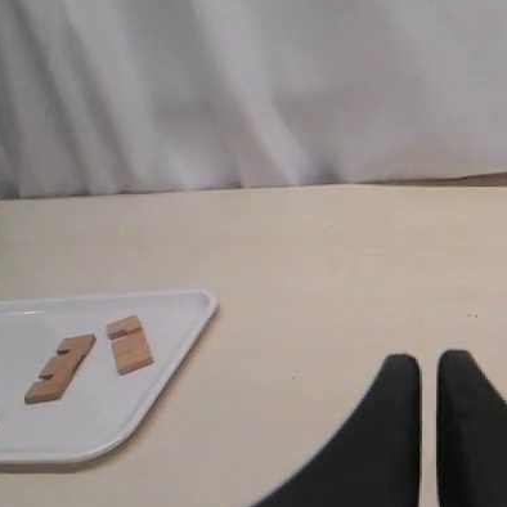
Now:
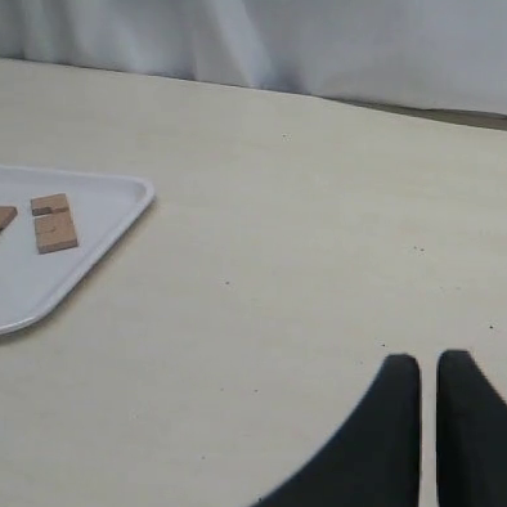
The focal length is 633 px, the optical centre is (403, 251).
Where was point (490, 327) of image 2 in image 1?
out of view
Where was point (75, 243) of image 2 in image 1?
[150, 360]
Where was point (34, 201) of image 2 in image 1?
[109, 326]
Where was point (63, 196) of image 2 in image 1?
[135, 317]
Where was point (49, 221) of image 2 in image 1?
[125, 343]
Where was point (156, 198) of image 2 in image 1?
[219, 306]
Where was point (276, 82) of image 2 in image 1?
[316, 177]
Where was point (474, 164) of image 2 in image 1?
out of view
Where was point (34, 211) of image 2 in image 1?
[110, 335]
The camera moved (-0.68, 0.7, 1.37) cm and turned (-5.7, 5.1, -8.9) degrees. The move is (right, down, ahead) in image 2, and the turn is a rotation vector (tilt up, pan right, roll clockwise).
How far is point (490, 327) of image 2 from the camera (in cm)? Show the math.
Same point in image 1: out of view, so can't triangulate
Estimated depth ≈ 41.3 cm
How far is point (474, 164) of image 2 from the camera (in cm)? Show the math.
Same point in image 1: out of view, so can't triangulate
Estimated depth ≈ 61.0 cm
